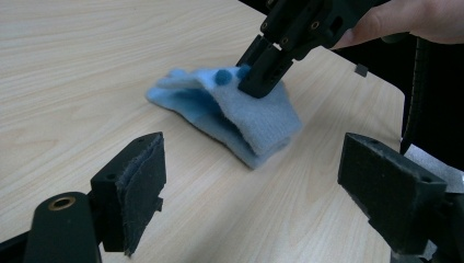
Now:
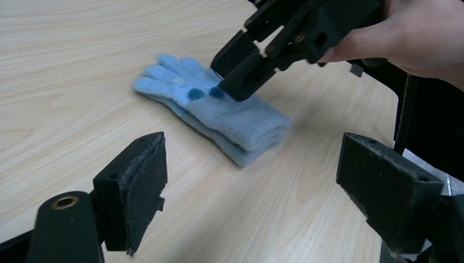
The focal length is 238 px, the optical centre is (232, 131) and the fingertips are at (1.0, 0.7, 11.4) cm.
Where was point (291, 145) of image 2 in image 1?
[299, 146]
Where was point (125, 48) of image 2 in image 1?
[136, 60]
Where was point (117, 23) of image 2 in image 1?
[128, 36]
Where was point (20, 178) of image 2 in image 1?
[49, 184]
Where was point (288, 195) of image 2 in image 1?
[298, 194]
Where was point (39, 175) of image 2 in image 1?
[66, 182]
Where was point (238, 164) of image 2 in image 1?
[249, 166]
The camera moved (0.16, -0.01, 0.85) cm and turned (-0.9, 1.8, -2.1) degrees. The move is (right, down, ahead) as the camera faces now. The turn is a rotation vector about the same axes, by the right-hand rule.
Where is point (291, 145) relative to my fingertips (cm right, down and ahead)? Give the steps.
Match in image 1: (299, 146)
Lens distortion: small
With the camera's turn undone = (299, 146) rotated by (0.9, -1.8, 2.1) degrees = (290, 144)
Disparity in x = 290 - 291 = -1 px, too small to triangulate
Depth by eye ≈ 22.6 cm
Right of the camera = (x - centre x) × depth / focal length = (291 - 232) × 22.6 / 238 = 5.6 cm
Down from the camera = (y - centre y) × depth / focal length = (145 - 131) × 22.6 / 238 = 1.3 cm
Offset = (right, down, depth) - fingertips = (5.6, 1.3, 22.6) - (1.0, 0.7, 11.4) = (4.6, 0.6, 11.2) cm
Is that point where the fingertips would close? no
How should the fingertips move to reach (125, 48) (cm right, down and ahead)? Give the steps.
Match in image 1: (136, 60)
Lens distortion: small
With the camera's turn undone = (136, 60) rotated by (0.9, -1.8, 2.1) degrees = (129, 51)
Disparity in x = 129 - 125 = 4 px, too small to triangulate
Depth by eye ≈ 24.0 cm
Right of the camera = (x - centre x) × depth / focal length = (125 - 232) × 24.0 / 238 = -10.8 cm
Down from the camera = (y - centre y) × depth / focal length = (48 - 131) × 24.0 / 238 = -8.4 cm
Offset = (right, down, depth) - fingertips = (-10.8, -8.4, 24.0) - (1.0, 0.7, 11.4) = (-11.8, -9.1, 12.6) cm
Is that point where the fingertips would close? no
